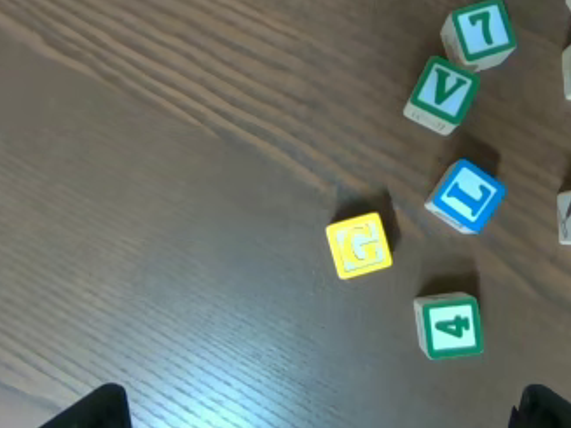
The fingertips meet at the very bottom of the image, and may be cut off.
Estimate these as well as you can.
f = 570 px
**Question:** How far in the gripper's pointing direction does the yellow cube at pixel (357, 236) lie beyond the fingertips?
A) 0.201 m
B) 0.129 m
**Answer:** A)

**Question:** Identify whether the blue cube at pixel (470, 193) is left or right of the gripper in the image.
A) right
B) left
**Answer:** A)

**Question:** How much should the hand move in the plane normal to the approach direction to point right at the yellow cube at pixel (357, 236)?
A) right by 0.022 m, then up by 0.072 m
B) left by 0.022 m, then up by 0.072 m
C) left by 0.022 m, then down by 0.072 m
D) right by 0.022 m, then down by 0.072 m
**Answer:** D)

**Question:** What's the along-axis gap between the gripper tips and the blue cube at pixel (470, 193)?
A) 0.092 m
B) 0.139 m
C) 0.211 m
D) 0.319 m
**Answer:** C)

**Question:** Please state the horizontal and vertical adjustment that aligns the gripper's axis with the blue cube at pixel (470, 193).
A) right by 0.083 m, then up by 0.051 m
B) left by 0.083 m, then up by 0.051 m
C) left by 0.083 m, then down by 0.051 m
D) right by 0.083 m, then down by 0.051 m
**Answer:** D)

